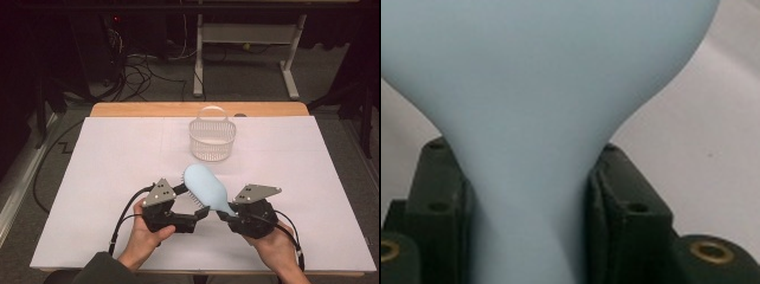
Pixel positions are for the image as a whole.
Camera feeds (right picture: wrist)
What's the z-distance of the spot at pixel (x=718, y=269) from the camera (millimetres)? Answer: Close to 74 mm.
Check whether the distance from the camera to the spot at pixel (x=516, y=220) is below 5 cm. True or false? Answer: false
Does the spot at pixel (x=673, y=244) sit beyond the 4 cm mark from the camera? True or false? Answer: true
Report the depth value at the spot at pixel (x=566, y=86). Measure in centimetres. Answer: Roughly 8.7 cm.
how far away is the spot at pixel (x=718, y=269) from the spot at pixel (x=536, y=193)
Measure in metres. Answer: Roughly 0.033 m in a straight line.
